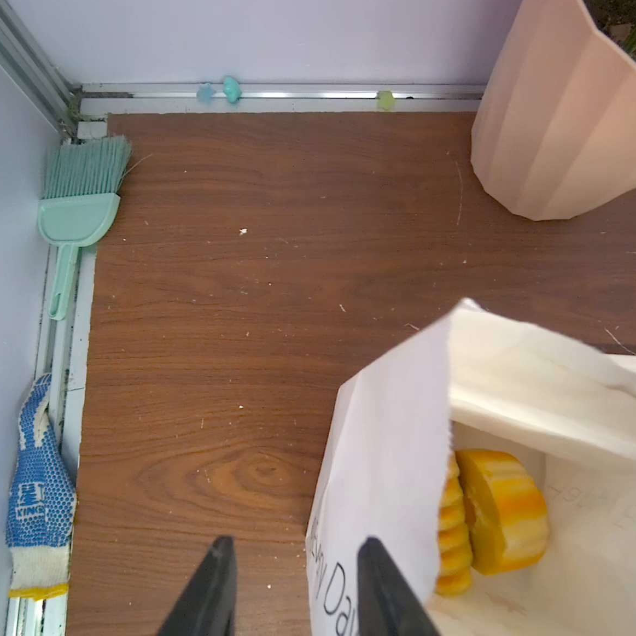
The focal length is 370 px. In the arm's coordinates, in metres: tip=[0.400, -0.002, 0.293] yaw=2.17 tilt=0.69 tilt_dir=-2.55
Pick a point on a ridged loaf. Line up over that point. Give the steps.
Ridged loaf: at (452, 536)
Going straight down, the gripper lands at: (290, 447)
Error right in the picture ≈ 0.120 m
Error up in the picture ≈ -0.053 m
Picture right, in the arm's axes = (cos(yaw), sin(yaw)) = (cos(2.17), sin(2.17)) = (-0.564, 0.826)
Picture up, in the arm's axes = (-sin(yaw), cos(yaw)) = (-0.826, -0.564)
Move = error right × picture right + error up × picture up = 0.120 × (-0.564, 0.826) + (-0.053) × (-0.826, -0.564) = (-0.024, 0.129) m
New position = tip + move = (0.400, -0.002) + (-0.024, 0.129) = (0.376, 0.127) m
Distance to move = √((-0.024)² + 0.129²) = 0.131 m
Lined up before the move (within 0.02 m)? 0.131 ≥ 0.02, so no
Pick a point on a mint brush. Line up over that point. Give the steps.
Mint brush: at (80, 208)
Going straight down, the gripper lands at: (290, 447)
Error right in the picture ≈ -0.241 m
Error up in the picture ≈ 0.247 m
Picture right, in the arm's axes = (cos(yaw), sin(yaw)) = (cos(2.17), sin(2.17)) = (-0.564, 0.826)
Picture up, in the arm's axes = (-sin(yaw), cos(yaw)) = (-0.826, -0.564)
Move = error right × picture right + error up × picture up = -0.241 × (-0.564, 0.826) + 0.247 × (-0.826, -0.564) = (-0.068, -0.338) m
New position = tip + move = (0.400, -0.002) + (-0.068, -0.338) = (0.332, -0.340) m
Distance to move = √((-0.068)² + (-0.338)²) = 0.345 m
Lined up before the move (within 0.02 m)? 0.345 ≥ 0.02, so no
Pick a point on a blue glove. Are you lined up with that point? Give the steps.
Blue glove: at (39, 492)
Going straight down, the gripper lands at: (290, 447)
Error right in the picture ≈ -0.253 m
Error up in the picture ≈ -0.040 m
Picture right, in the arm's axes = (cos(yaw), sin(yaw)) = (cos(2.17), sin(2.17)) = (-0.564, 0.826)
Picture up, in the arm's axes = (-sin(yaw), cos(yaw)) = (-0.826, -0.564)
Move = error right × picture right + error up × picture up = -0.253 × (-0.564, 0.826) + (-0.040) × (-0.826, -0.564) = (0.176, -0.186) m
New position = tip + move = (0.400, -0.002) + (0.176, -0.186) = (0.576, -0.188) m
Distance to move = √(0.176² + (-0.186)²) = 0.256 m
Lined up (within 0.02 m)? 0.256 ≥ 0.02, so no
